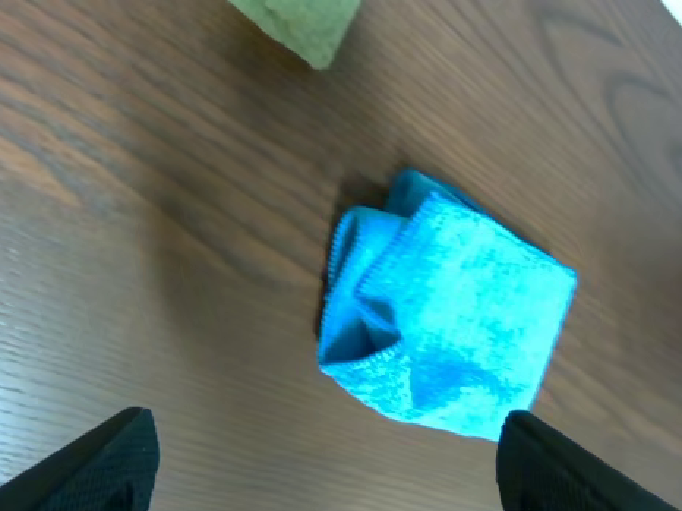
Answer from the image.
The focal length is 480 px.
In the wrist camera frame, the gripper points at the green cloth near [308, 24] by going up.
For the fingertips to be even with the blue cloth near [447, 300], the arm must advance 0.149 meters.
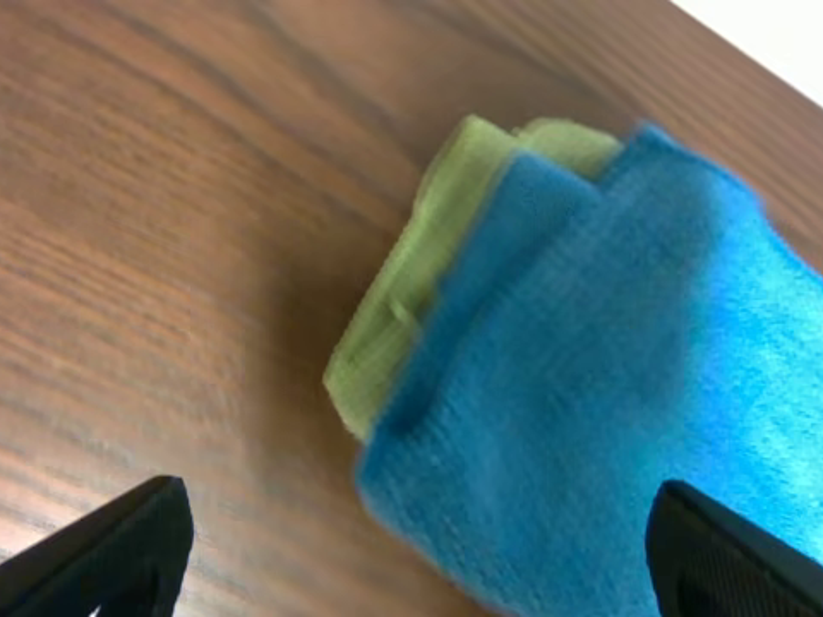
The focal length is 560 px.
For the fingertips to be even with the blue cloth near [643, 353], the arm must advance 0.053 meters.
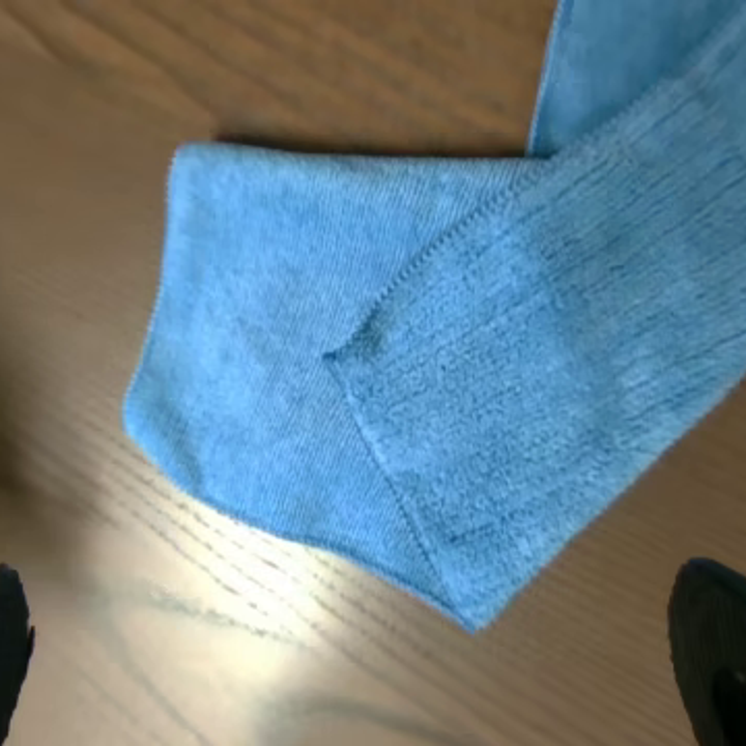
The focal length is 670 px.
For the fingertips to be even with the blue cloth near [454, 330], the arm must advance 0.143 meters.
